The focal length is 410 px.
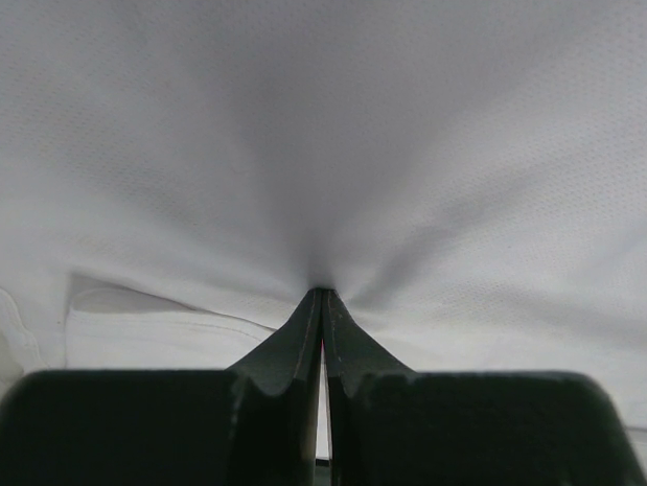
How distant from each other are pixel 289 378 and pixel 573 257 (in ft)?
0.33

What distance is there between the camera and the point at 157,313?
16.3cm

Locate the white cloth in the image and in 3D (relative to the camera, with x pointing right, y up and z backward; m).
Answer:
(303, 149), at (-0.005, 0.023, -0.104)

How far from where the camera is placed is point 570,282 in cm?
13.2

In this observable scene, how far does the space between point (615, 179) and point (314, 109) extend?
0.08m

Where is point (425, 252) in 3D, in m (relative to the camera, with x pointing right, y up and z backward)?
(0.032, -0.003, -0.127)

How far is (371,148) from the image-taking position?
0.10 metres

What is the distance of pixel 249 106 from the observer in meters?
0.10

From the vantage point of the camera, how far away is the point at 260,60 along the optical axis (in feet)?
0.29

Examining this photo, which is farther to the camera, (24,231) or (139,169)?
(24,231)

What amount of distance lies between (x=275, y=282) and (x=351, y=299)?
28mm

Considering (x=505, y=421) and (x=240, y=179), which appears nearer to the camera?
(x=505, y=421)

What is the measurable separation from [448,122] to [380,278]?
60mm

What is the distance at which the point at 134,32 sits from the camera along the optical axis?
0.09m

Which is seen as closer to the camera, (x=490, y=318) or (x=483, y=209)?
(x=483, y=209)

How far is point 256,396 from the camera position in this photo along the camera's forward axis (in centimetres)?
3.7

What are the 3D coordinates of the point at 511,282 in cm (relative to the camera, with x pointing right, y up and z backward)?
(6.3, -1.4, -13.4)

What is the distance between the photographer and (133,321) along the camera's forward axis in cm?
16.9
